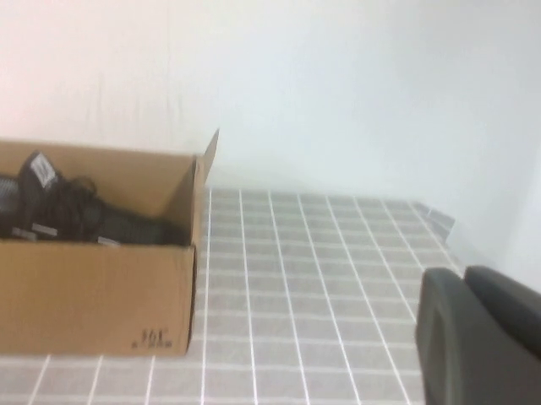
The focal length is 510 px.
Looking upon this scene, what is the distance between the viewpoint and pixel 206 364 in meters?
0.49

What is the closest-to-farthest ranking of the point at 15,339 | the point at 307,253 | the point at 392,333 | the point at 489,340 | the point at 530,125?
the point at 489,340 → the point at 15,339 → the point at 392,333 → the point at 307,253 → the point at 530,125

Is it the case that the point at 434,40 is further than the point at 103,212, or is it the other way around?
the point at 434,40

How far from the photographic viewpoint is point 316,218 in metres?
0.79

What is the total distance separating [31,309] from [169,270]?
0.418 ft

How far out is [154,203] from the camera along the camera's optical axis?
25.50 inches

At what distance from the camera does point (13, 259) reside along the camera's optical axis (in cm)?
42.4

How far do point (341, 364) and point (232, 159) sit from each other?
418 mm

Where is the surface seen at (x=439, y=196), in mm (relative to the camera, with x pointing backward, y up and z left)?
(-873, 21, -302)

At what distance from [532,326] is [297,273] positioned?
1.837ft

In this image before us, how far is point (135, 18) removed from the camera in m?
0.72

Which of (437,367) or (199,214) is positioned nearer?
(437,367)

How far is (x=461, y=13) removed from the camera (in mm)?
735

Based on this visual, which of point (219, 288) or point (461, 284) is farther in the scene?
point (219, 288)

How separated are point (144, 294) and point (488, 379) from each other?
1.336ft

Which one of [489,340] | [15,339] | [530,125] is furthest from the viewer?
[530,125]

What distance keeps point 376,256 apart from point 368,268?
38 millimetres

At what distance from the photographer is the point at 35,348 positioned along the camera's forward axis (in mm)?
475

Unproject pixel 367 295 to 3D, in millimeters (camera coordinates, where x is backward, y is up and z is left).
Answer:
(-620, -107, -127)

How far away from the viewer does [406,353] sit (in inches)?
21.14

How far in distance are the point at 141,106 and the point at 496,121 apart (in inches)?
21.94

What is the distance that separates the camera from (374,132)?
2.680 feet

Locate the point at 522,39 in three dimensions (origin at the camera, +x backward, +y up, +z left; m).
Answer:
(-0.755, 0.250, -0.382)
